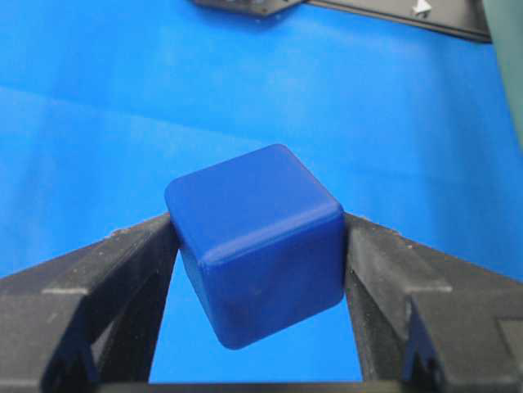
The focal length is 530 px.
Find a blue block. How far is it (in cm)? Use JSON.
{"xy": [257, 255], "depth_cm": 13.0}
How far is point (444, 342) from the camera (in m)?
0.078
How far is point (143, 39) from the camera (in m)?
0.589
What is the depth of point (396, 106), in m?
0.619
